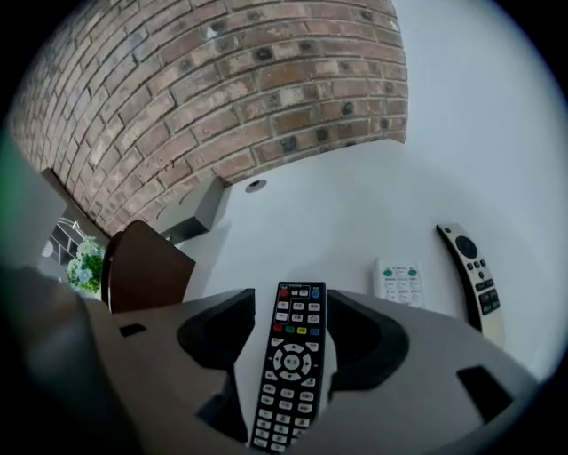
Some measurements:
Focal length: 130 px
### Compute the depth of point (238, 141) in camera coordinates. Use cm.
about 30.4 centimeters

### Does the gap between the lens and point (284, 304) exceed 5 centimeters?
yes

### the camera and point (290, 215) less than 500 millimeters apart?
yes

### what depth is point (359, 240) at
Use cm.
about 16.0 centimeters

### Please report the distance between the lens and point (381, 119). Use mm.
about 304 millimeters

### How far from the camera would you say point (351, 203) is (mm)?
about 206 millimeters

